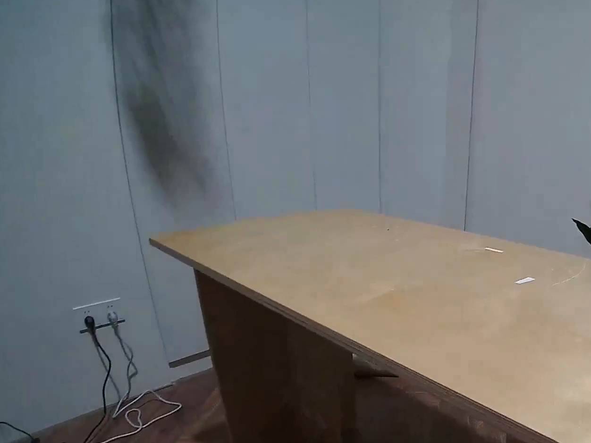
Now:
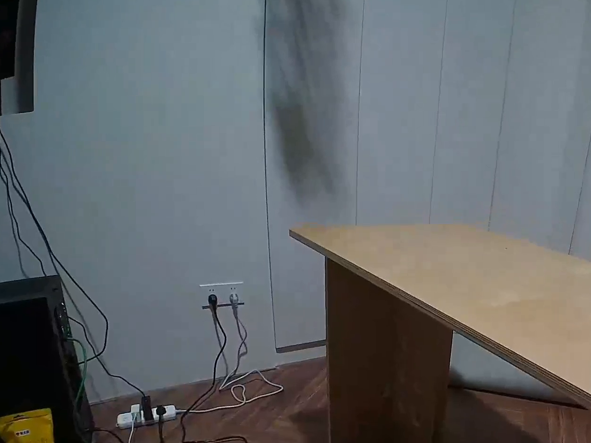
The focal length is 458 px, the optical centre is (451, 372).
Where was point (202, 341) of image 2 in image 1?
[85, 368]
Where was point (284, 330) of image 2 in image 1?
[173, 342]
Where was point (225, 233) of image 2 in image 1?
[92, 248]
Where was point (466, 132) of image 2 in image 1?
[342, 109]
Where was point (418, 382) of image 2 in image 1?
[318, 382]
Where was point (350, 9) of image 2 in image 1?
out of view
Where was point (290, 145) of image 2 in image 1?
[150, 143]
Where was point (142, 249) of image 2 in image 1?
[6, 281]
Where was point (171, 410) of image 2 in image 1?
out of view
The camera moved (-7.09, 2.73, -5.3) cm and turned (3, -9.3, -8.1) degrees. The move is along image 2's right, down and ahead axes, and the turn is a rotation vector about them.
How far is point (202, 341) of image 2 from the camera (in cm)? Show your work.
In image 1: (85, 368)
Lens distortion: too large to triangulate
Depth by eye ~ 189.7 cm
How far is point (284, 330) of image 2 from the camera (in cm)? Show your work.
In image 1: (173, 342)
Lens distortion: too large to triangulate
Depth by eye ~ 210.5 cm
